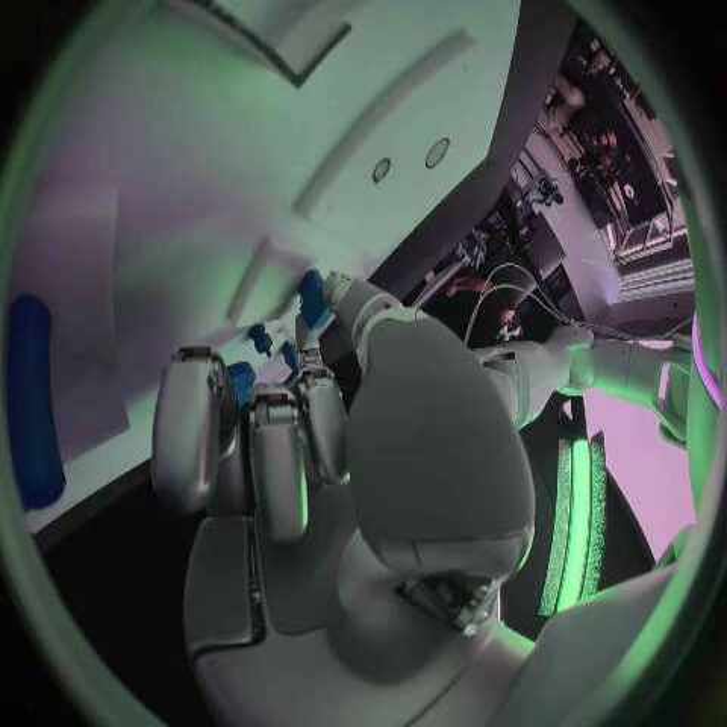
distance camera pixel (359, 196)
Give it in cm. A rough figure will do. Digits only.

10

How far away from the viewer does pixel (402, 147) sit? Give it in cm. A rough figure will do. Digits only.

8

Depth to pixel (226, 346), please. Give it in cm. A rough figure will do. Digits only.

13

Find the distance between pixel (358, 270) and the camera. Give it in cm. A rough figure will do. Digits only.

18

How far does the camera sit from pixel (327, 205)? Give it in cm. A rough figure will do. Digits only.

9

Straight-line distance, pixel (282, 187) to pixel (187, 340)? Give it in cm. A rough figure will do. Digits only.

8

